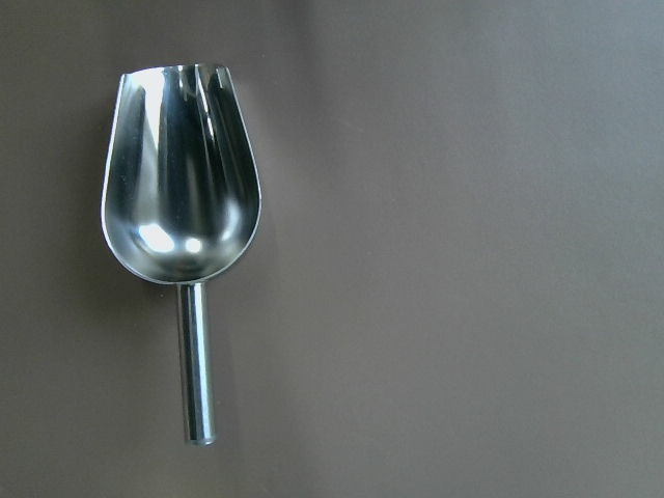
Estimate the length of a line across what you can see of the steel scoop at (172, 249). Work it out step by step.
Real span ≈ 7.6 cm
Edge pixels: (107, 241), (237, 258)
Span in the image = √((237 - 107)² + (258 - 241)²) = 131 px
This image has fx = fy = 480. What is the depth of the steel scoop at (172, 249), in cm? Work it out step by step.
Depth = focal length × real span / span in the image = 480 × 7.6 / 131 = 27.8 cm
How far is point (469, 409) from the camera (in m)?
0.34
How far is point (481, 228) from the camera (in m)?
0.33
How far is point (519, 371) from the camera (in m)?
0.33
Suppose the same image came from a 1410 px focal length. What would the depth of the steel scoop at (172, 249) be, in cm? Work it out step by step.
Depth = focal length × real span / span in the image = 1410 × 7.6 / 131 = 81.8 cm
